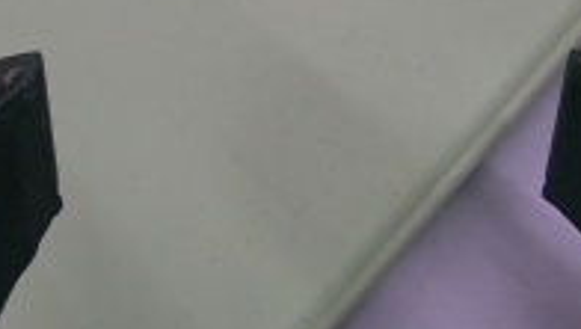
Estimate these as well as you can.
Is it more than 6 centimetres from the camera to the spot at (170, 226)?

yes

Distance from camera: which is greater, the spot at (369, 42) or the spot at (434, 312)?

the spot at (369, 42)

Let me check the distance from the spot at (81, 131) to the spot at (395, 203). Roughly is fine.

around 8 centimetres

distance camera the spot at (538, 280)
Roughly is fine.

around 12 centimetres

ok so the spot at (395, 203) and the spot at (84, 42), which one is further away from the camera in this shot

the spot at (84, 42)

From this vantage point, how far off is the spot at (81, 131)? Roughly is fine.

around 16 centimetres

